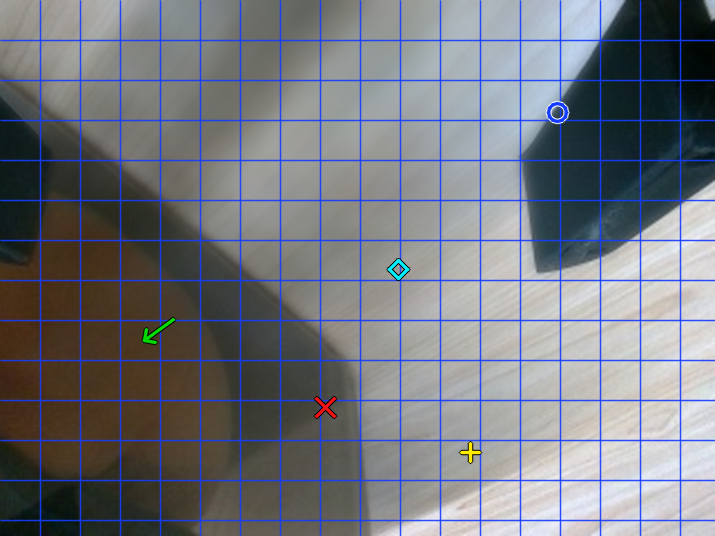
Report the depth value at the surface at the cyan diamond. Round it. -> It's roughly 0.17 m from the lens.
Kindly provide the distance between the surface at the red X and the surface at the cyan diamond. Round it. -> Roughly 0.05 m in a straight line.
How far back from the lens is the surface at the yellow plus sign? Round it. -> About 0.23 m from the camera.
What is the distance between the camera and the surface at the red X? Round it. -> Depth: 0.17 m.
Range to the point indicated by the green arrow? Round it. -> It's roughly 0.10 m from the lens.
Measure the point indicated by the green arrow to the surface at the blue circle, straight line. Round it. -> They're about 0.09 m apart.
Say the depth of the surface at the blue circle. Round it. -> Looks like 0.08 m.
